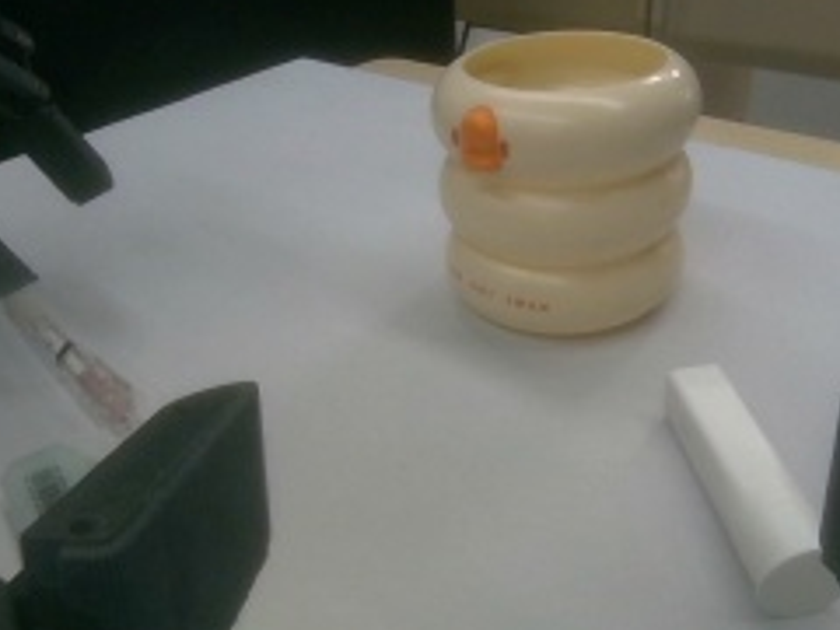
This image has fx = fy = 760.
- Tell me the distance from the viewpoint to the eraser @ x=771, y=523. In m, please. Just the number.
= 0.202
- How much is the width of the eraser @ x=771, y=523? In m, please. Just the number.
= 0.022
